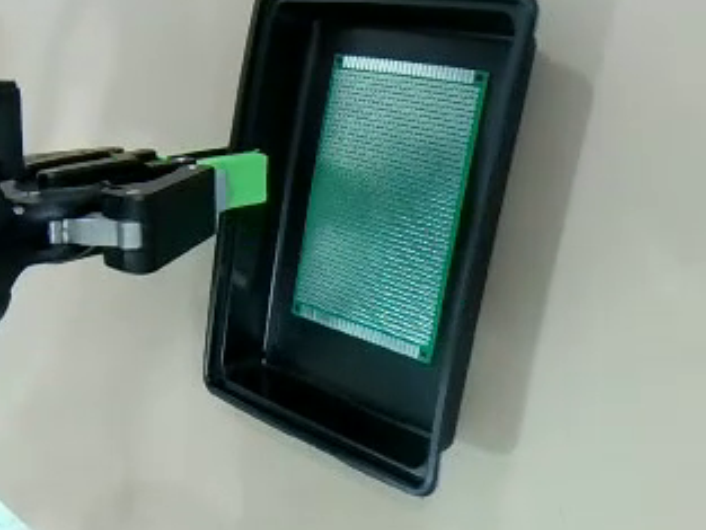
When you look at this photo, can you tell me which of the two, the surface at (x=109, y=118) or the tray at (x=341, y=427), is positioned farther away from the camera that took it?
the surface at (x=109, y=118)

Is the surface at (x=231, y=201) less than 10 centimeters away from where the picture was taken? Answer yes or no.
no

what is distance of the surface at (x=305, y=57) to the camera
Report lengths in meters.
about 0.360 meters

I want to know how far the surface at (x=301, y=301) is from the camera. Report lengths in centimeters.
about 37.3 centimeters

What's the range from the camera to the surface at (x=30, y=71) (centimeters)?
about 52.8 centimeters

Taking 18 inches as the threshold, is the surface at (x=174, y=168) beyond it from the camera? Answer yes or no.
no

